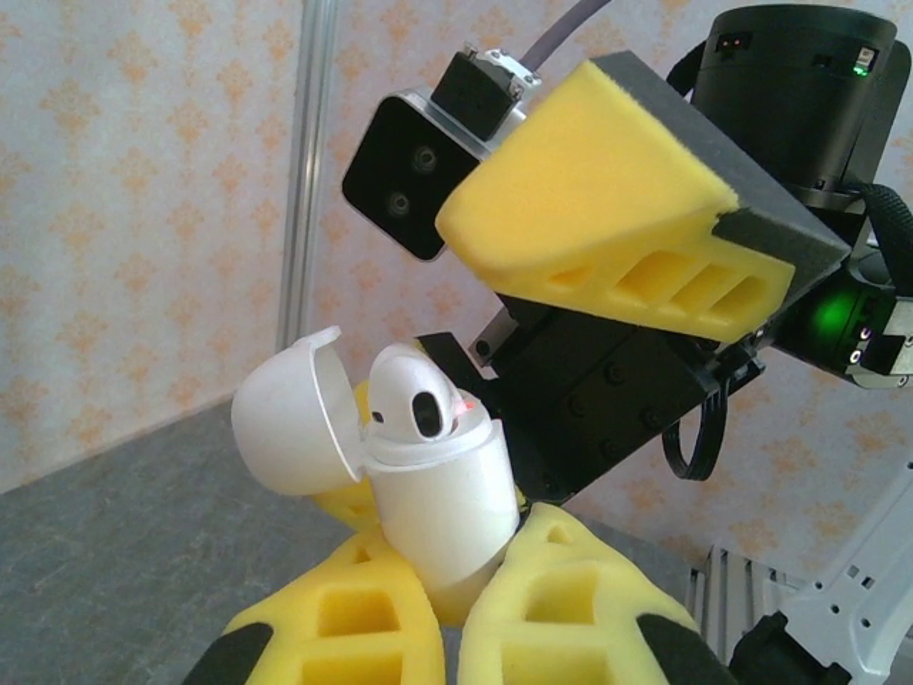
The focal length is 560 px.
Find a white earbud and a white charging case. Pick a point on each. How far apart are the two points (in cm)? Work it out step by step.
White earbud: at (414, 404), depth ≈ 7.3 cm
White charging case: at (440, 493), depth ≈ 7.1 cm
Gap across the image ≈ 1.2 cm
Depth gap = 7.3 - 7.1 = 0.2 cm
Straight-line distance = sqrt(gap across the image^2 + depth gap^2) = sqrt(1.2^2 + 0.2^2) = 1.2 cm
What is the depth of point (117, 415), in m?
0.731
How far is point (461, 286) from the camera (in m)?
0.828
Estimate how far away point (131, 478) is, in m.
0.671
